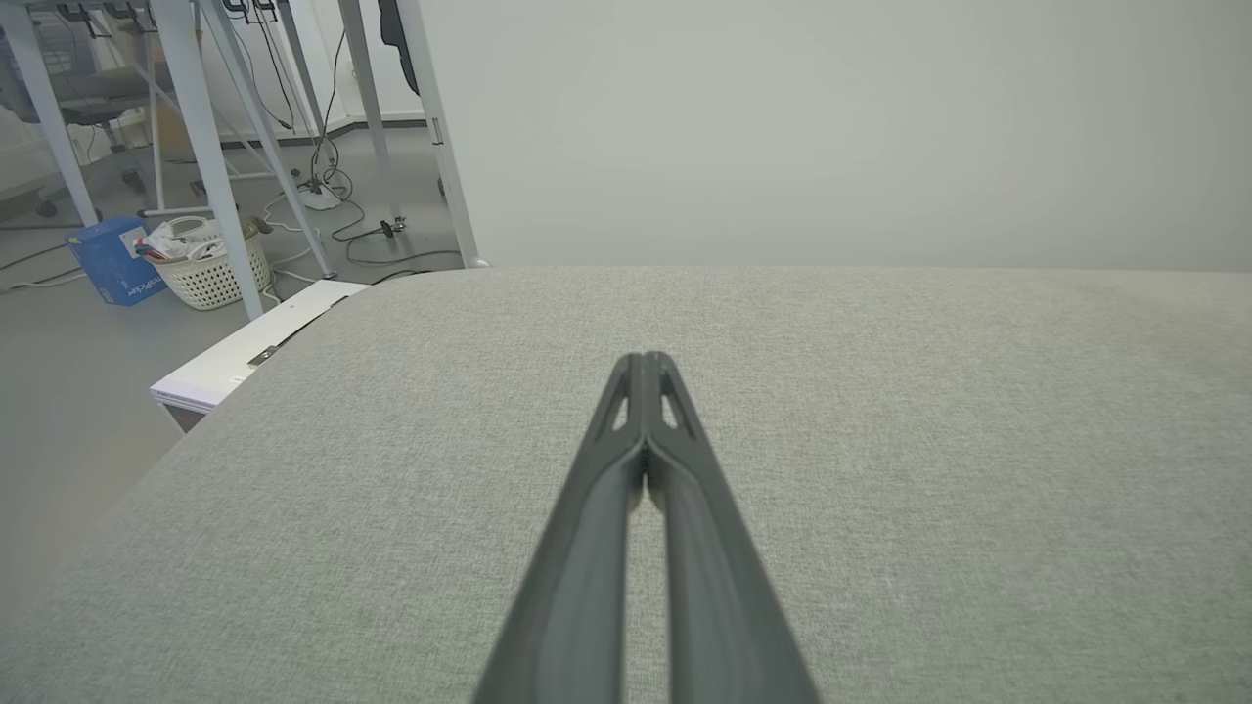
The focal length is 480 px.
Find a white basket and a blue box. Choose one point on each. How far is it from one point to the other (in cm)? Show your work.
White basket: pixel (201, 282), depth ≈ 114.7 cm
Blue box: pixel (123, 277), depth ≈ 122.2 cm
Difference across the image ≈ 30.3 cm
Depth difference = 122.2 − 114.7 = 7.5 cm
Straight-line distance = √(difference across the image² + depth difference²) = √(30.3² + 7.5²) = 31.2 cm
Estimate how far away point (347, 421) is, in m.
0.303
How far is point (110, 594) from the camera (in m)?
0.217
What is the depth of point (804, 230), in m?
0.654
